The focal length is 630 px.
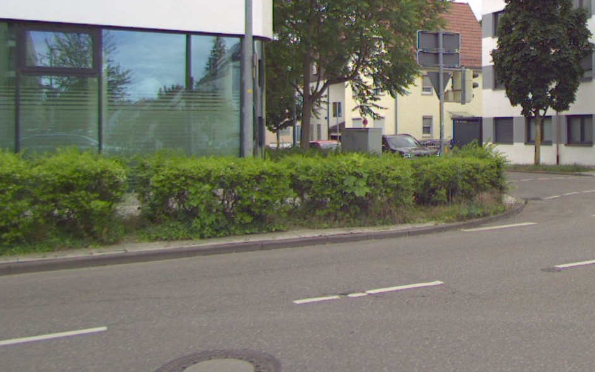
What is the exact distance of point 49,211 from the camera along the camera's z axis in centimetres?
934

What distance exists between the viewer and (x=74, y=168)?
28.7 ft

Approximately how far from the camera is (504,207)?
40.1ft

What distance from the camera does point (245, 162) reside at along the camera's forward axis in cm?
962

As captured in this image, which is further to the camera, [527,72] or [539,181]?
[527,72]

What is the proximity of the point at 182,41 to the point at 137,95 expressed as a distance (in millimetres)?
3223

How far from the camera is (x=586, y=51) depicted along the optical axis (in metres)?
26.1

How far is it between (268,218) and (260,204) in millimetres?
307

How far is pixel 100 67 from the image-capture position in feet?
40.9

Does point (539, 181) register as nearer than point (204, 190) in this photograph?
No

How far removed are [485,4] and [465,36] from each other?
1392cm

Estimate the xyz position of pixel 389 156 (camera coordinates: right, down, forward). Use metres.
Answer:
(1.62, -0.49, 10.95)

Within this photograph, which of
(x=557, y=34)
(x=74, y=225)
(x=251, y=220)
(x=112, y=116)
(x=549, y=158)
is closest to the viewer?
(x=74, y=225)

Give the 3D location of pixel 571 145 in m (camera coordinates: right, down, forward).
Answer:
(12.53, -1.68, 27.29)

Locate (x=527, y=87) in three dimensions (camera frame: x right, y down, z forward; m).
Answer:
(9.79, -3.96, 25.42)

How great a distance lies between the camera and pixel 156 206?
974 cm

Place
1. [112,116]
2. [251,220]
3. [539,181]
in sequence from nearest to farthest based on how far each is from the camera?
[251,220] → [112,116] → [539,181]

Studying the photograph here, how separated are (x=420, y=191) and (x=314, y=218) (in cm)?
275

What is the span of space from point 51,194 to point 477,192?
714 centimetres

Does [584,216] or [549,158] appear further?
[549,158]

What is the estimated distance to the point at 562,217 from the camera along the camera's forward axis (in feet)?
33.6

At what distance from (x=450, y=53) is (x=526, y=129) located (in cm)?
1556

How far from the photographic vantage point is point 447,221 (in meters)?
10.5
